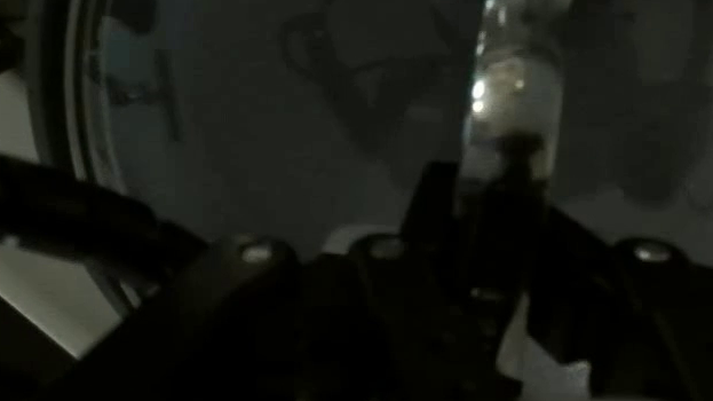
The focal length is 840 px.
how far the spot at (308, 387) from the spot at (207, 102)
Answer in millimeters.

96

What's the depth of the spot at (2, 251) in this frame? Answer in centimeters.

31.0

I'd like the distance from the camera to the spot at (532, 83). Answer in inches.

5.6

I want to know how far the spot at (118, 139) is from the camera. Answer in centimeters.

20.1

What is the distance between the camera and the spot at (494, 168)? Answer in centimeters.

14.1

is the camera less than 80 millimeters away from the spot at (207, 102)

no

